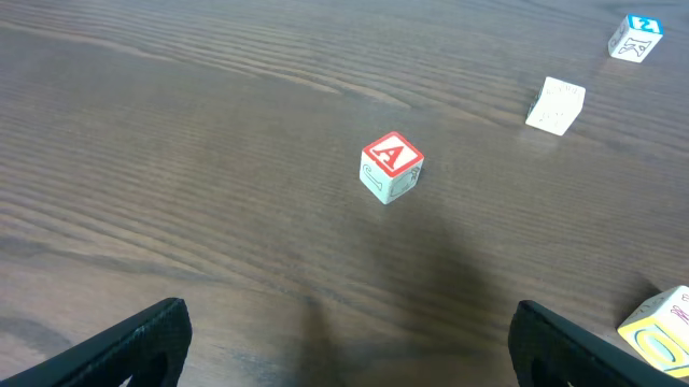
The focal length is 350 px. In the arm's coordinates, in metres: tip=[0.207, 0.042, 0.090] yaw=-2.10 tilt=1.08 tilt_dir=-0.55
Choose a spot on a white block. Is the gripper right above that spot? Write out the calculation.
White block: pixel (637, 36)
Going straight down, the gripper lands at: (336, 377)
Offset right in the image ≈ 0.278 m
Offset up in the image ≈ 0.288 m
Image right, in the arm's axes = (cos(yaw), sin(yaw)) = (cos(-2.10), sin(-2.10)) = (-0.505, -0.863)
Image up, in the arm's axes = (-sin(yaw), cos(yaw)) = (0.863, -0.505)
Move = offset right × image right + offset up × image up = 0.278 × (-0.505, -0.863) + 0.288 × (0.863, -0.505) = (0.108, -0.385) m
New position = tip + move = (0.207, 0.042) + (0.108, -0.385) = (0.315, -0.343) m
Distance to move = √(0.108² + (-0.385)²) = 0.400 m
Lined up (within 0.02 m)? 0.400 ≥ 0.02, so no
